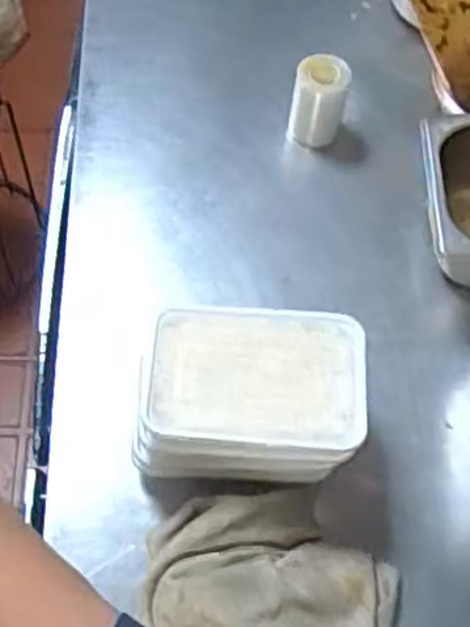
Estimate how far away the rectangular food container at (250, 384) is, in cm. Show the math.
Endpoints: (139, 397), (368, 397)
Real span ≈ 18.6 cm
Span in the image = 368 - 139 = 229 px
Focal length ≈ 840 px
Depth = focal length * real span / span in the image = 840 * 18.6 / 229 = 68.2 cm
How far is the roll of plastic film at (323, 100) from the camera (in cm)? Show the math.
Endpoints: (327, 54), (311, 148)
Real span ≈ 10.0 cm
Span in the image = sqrt((327 - 311)^2 + (148 - 54)^2) = 95 px
Depth = focal length * real span / span in the image = 840 * 10.0 / 95 = 88.4 cm
